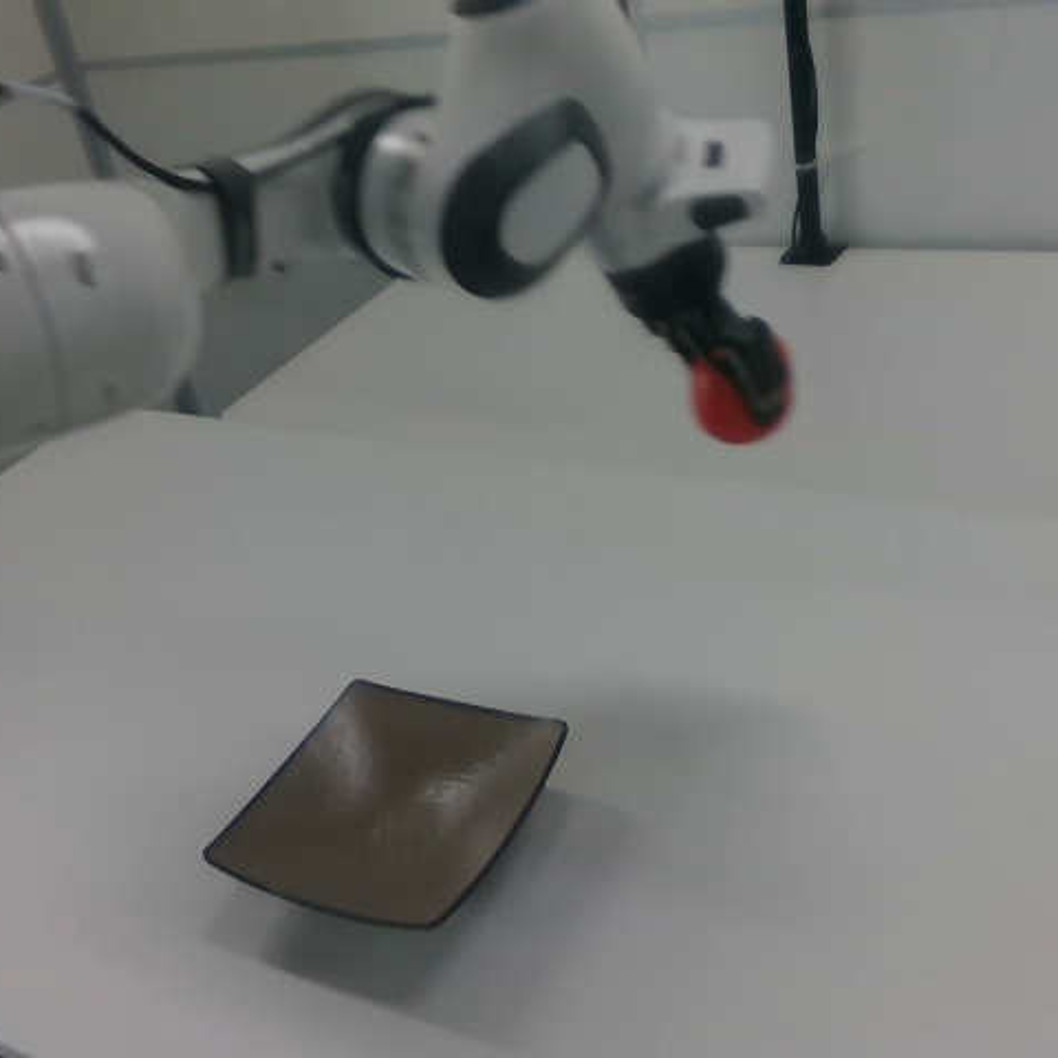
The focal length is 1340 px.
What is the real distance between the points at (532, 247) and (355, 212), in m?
0.106
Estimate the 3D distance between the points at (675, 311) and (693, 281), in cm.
2.3
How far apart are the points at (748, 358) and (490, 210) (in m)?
0.223
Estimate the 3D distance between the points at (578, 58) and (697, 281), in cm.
17.3
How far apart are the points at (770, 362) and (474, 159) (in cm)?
25.7
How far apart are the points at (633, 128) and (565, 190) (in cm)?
7.0
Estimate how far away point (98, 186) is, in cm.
59.2
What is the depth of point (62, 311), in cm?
54.8
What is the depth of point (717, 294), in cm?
83.4
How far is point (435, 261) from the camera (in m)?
0.703
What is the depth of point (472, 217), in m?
0.683
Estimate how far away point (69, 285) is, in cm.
55.0
